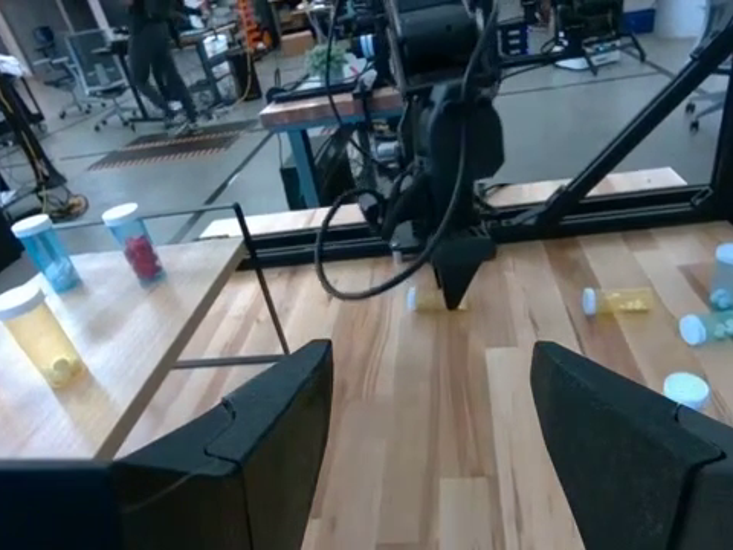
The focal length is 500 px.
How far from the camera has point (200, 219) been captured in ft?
9.883

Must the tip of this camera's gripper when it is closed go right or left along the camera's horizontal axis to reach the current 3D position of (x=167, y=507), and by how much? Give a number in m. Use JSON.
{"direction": "left", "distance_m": 0.033}

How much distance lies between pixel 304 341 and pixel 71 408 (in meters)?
0.271

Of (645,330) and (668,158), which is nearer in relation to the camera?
(645,330)

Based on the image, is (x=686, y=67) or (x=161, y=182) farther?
(x=161, y=182)

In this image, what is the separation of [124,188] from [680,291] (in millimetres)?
3935

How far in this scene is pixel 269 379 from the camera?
0.275ft

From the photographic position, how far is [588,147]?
2.855 m

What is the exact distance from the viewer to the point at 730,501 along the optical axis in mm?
51

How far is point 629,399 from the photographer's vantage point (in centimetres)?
7.4

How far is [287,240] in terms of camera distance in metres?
0.732

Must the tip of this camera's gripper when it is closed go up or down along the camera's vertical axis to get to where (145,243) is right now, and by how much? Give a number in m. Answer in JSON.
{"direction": "up", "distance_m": 0.045}

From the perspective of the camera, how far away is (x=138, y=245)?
0.396m

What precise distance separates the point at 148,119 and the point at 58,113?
81.5 centimetres

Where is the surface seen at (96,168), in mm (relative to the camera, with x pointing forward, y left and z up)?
(4318, 2275, 898)

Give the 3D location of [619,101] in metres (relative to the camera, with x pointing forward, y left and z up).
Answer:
(3.467, -1.834, 1.258)

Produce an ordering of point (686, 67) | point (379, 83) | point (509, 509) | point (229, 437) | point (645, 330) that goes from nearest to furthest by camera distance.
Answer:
1. point (229, 437)
2. point (509, 509)
3. point (645, 330)
4. point (686, 67)
5. point (379, 83)

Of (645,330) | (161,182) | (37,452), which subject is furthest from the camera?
(161,182)

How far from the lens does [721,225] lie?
572 mm

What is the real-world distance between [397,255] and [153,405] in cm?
32.9

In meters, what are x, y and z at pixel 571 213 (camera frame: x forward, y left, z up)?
(0.627, -0.267, 0.080)

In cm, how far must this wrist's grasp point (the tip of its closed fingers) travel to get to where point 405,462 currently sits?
30.4

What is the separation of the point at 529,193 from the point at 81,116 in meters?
5.778

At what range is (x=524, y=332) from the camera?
1.586 ft

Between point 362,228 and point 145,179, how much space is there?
3.597 metres

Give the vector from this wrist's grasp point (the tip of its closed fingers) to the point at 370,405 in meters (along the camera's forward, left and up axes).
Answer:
(0.335, 0.013, -0.097)

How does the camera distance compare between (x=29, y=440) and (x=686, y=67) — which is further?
(x=686, y=67)
